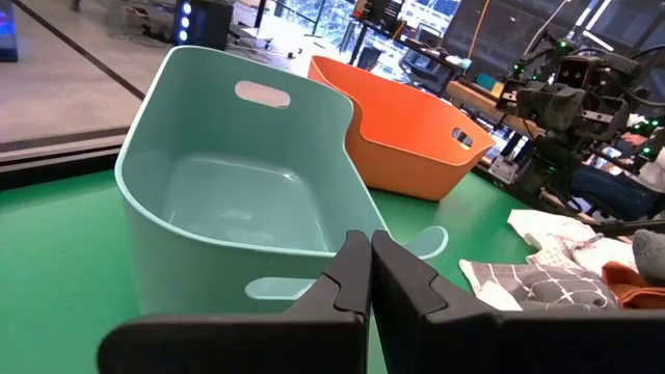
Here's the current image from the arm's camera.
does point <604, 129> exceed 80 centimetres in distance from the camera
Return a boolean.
false
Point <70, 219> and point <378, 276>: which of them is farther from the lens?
point <70, 219>
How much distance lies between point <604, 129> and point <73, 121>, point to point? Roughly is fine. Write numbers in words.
two hundred fifty-two centimetres
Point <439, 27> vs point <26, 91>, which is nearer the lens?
point <26, 91>
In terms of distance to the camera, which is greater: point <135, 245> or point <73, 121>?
point <73, 121>
